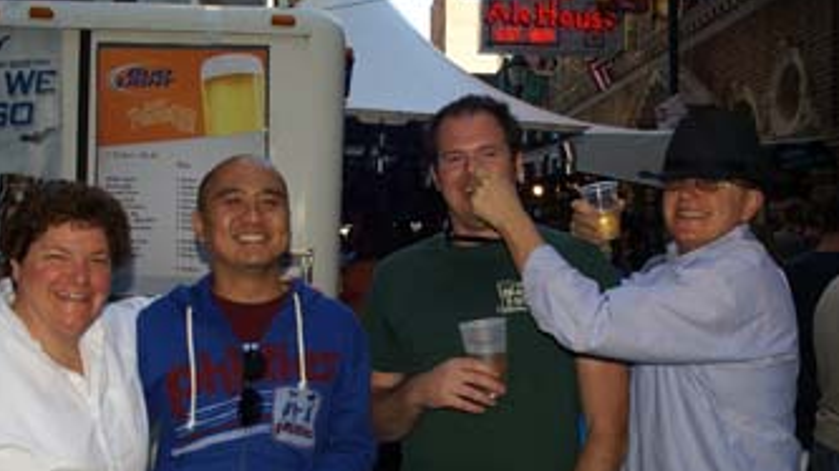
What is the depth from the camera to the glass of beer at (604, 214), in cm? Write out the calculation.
Edges: (598, 180), (611, 242)
True span parallel to the image plane ≈ 14.4 cm
Span in the image = sqrt((611 - 598)^2 + (242 - 180)^2) = 63 px
Focal length ≈ 950 px
Distance from the camera = focal length * true span / span in the image = 950 * 14.4 / 63 = 217.1 cm
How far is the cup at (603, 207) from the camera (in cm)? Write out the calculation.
Edges: (598, 180), (611, 242)
True span parallel to the image plane ≈ 14.4 cm
Span in the image = sqrt((611 - 598)^2 + (242 - 180)^2) = 63 px
Distance from the camera = focal length * true span / span in the image = 950 * 14.4 / 63 = 217.1 cm
